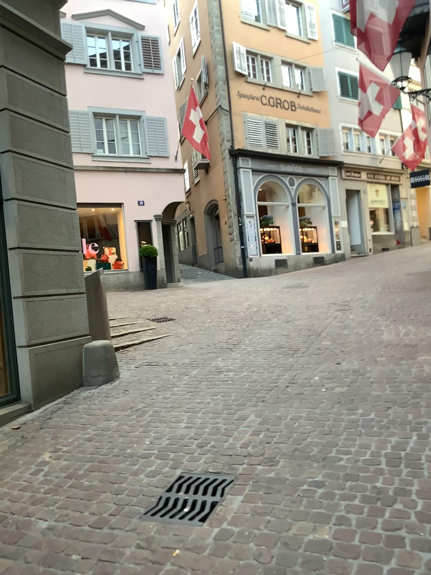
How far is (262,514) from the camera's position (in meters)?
2.34

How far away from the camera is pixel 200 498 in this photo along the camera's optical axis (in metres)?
2.58

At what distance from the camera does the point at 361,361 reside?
4.82 m

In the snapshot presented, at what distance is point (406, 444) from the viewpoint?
2.85 metres

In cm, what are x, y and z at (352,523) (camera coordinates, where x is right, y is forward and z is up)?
(63, 216, -110)

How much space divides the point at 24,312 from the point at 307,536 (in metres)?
3.46

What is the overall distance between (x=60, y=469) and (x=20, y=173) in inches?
115

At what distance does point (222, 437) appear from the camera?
3375 millimetres

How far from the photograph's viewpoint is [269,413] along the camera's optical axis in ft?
12.2

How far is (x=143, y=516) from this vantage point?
8.11 feet

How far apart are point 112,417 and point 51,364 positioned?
122 cm

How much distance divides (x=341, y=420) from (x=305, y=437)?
0.36 meters

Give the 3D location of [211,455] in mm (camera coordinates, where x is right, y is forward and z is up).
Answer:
(-23, 3117, -1146)

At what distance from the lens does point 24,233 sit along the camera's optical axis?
467cm

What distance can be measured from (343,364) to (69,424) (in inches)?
106

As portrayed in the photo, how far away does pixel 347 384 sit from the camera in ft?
13.6

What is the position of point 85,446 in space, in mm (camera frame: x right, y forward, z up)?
(-951, 3496, -1220)
